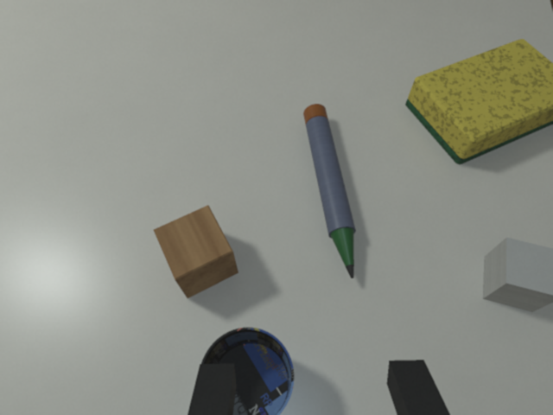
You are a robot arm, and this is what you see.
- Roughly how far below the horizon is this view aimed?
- roughly 60°
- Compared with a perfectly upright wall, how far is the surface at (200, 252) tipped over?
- roughly 90°
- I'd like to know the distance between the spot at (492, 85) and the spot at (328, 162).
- roughly 14cm
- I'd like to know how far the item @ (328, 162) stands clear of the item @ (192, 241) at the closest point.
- roughly 6cm
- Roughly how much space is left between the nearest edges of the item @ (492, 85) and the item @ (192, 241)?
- roughly 17cm
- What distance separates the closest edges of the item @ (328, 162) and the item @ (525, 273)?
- roughly 8cm
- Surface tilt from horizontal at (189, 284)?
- roughly 90°
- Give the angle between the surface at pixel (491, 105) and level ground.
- roughly 0°
